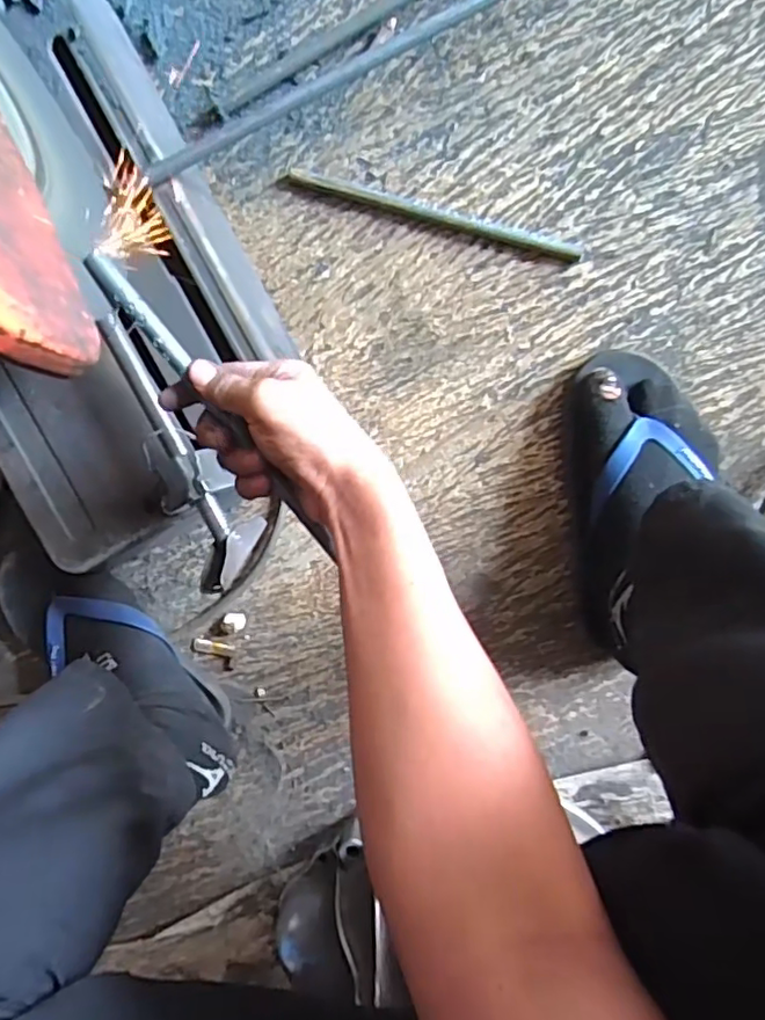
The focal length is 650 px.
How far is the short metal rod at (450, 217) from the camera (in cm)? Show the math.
Edges: (284, 175), (583, 256)
Actual size ≈ 25.7 cm
Size in pixels = sqrt((583 - 284)^2 + (256 - 175)^2) = 310 px
Distance from the camera = focal length * actual size / size in pixels = 650 * 25.7 / 310 = 53.9 cm
